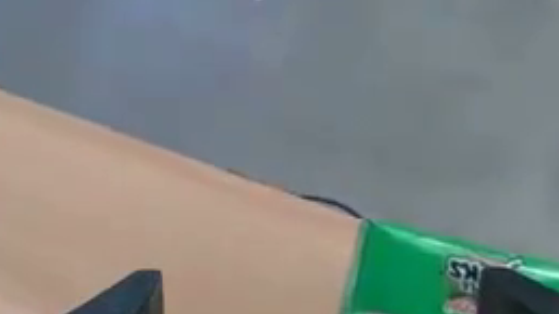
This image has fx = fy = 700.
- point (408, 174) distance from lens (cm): 154.8
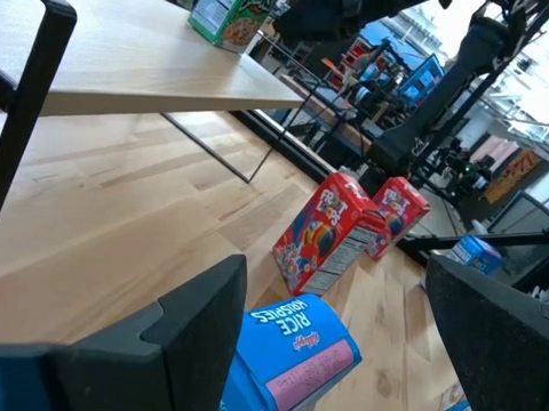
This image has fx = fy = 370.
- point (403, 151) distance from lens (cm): 66.3
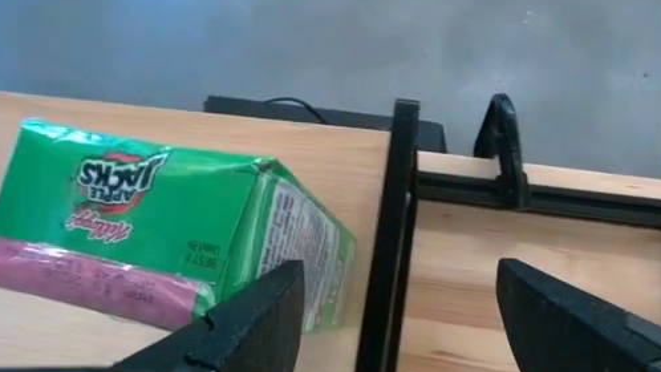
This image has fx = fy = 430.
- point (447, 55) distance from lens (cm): 137.5
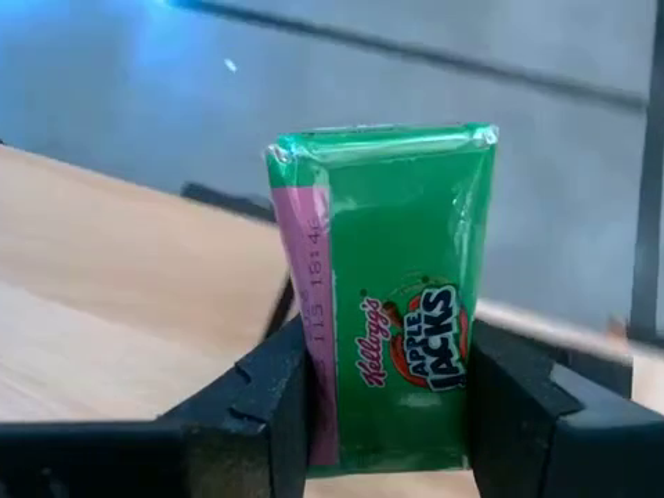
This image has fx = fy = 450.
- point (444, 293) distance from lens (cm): 7.9
